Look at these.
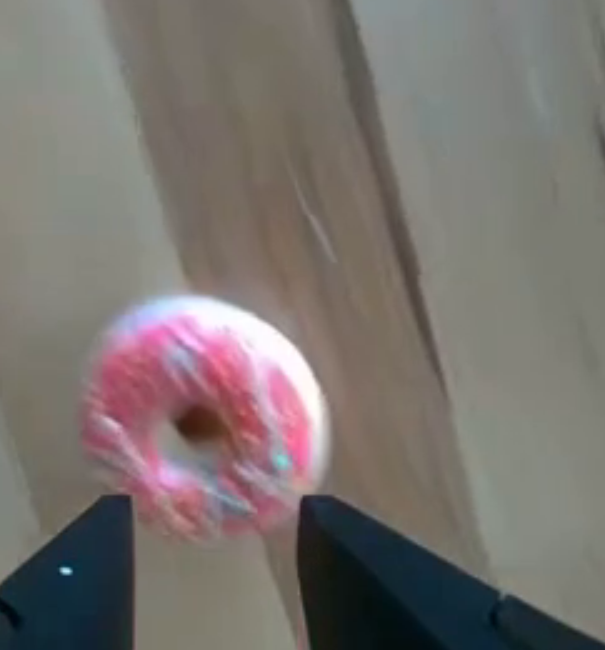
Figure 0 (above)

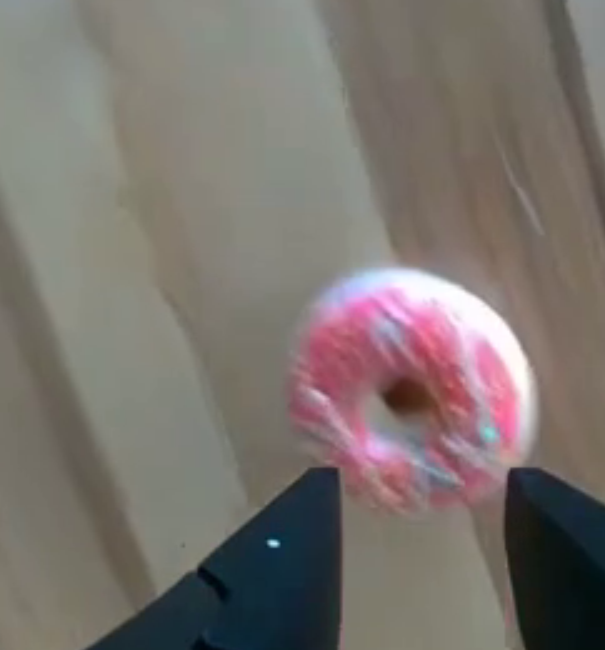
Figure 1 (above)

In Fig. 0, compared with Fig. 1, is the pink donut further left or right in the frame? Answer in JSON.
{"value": "left"}
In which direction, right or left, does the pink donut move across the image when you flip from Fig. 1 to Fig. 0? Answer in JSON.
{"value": "left"}
